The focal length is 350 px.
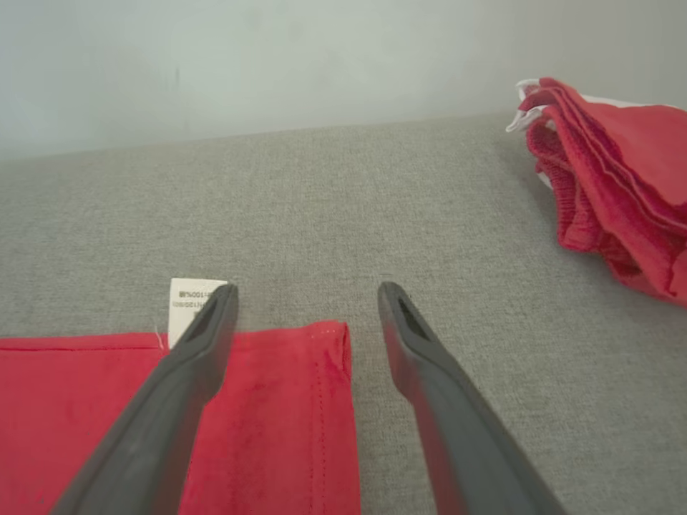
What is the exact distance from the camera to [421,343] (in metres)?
0.09

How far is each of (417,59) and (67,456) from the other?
17.92 inches

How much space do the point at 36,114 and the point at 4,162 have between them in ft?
0.56

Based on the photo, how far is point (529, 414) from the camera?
147mm

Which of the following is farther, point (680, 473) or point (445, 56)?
point (445, 56)

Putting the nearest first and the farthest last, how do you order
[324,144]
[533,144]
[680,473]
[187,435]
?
[187,435], [680,473], [533,144], [324,144]

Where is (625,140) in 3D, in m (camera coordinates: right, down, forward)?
(0.140, -0.058, 0.186)

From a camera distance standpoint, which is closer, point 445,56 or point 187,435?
point 187,435

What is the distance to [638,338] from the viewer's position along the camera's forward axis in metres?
0.17

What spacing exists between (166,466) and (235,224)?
0.585 feet

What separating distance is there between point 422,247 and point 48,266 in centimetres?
22.5

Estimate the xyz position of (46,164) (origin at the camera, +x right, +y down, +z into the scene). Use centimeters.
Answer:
(-25.7, -8.2, 29.1)

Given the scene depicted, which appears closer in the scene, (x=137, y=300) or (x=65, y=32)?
(x=137, y=300)

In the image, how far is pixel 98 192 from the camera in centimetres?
25.5

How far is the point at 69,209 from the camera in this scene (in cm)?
24.0

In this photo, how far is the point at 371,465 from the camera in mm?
133

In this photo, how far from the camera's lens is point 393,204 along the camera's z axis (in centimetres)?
23.2

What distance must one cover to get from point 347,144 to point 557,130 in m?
0.14

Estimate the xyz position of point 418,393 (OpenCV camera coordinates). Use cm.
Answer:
(1.7, 3.0, 7.7)

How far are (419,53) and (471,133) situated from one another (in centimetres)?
16.9

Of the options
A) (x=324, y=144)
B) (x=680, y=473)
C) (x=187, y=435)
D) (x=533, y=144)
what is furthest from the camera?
(x=324, y=144)

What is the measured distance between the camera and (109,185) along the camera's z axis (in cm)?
26.0

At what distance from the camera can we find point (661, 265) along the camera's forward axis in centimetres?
15.8
